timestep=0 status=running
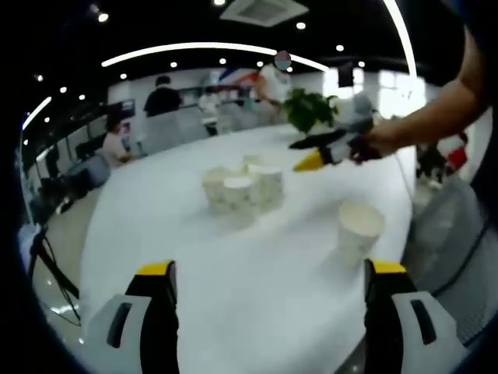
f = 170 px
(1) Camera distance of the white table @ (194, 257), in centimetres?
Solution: 24.2 cm.
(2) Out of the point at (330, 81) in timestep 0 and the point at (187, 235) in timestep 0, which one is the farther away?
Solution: The point at (330, 81) in timestep 0.
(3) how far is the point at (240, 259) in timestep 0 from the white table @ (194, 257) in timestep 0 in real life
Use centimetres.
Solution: 7.8 cm.
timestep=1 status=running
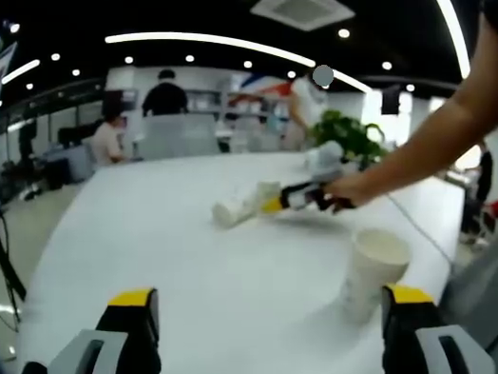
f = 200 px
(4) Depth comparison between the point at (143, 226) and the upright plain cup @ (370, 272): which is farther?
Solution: The point at (143, 226).
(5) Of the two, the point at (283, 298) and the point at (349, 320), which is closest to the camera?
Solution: The point at (349, 320).
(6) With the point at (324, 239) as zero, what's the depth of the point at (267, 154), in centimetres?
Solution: 93.3 cm.
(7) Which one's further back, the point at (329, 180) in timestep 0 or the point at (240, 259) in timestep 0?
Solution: The point at (329, 180) in timestep 0.
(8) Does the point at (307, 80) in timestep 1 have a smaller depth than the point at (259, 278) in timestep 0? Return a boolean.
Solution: False
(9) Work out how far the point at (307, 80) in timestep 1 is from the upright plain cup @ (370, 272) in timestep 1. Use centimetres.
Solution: 178.0 cm.
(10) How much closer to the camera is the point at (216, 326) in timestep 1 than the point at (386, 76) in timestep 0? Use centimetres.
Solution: 283.7 cm.
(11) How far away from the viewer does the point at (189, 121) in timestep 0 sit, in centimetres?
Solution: 101.5 cm.
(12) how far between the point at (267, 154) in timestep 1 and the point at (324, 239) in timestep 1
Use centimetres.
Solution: 98.5 cm.
